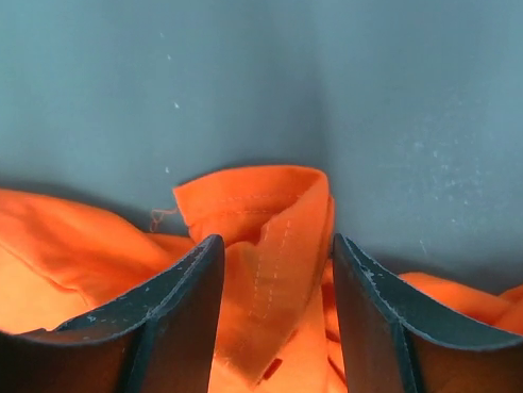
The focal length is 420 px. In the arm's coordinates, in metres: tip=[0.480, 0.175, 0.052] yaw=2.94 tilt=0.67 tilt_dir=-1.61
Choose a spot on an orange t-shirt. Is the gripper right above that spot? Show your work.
Orange t-shirt: pixel (36, 259)
Spot straight below the gripper: (277, 242)
Error right in the picture ~ -0.095 m
Error up in the picture ~ -0.011 m
Picture right, in the arm's axes = (cos(yaw), sin(yaw)) = (cos(2.94), sin(2.94)) = (-0.980, 0.200)
Picture up, in the arm's axes = (-sin(yaw), cos(yaw)) = (-0.200, -0.980)
Move = error right * picture right + error up * picture up = -0.095 * (-0.980, 0.200) + (-0.011) * (-0.200, -0.980) = (0.095, -0.008) m
New position = tip + move = (0.480, 0.175) + (0.095, -0.008) = (0.575, 0.167) m
Length of the move = sqrt(0.095**2 + (-0.008)**2) = 0.095 m
Lined up (within 0.02 m)? 0.095 >= 0.02, so no
